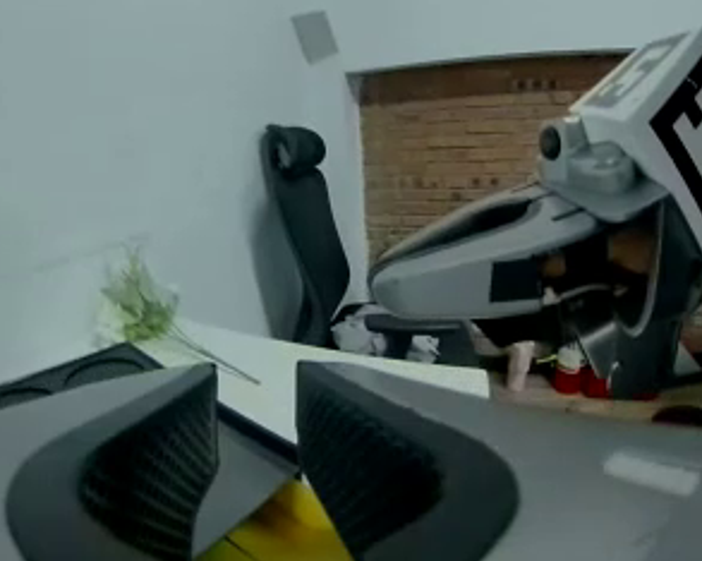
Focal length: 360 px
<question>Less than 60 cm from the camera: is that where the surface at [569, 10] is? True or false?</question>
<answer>False.</answer>
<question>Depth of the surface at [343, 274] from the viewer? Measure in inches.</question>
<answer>52.0</answer>
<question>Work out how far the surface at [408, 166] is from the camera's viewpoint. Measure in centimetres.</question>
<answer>156.6</answer>
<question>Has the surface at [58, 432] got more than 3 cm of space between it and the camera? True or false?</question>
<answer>True.</answer>
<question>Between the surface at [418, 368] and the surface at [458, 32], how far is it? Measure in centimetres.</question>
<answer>131.3</answer>
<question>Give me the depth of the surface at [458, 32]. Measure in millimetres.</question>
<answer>1210</answer>
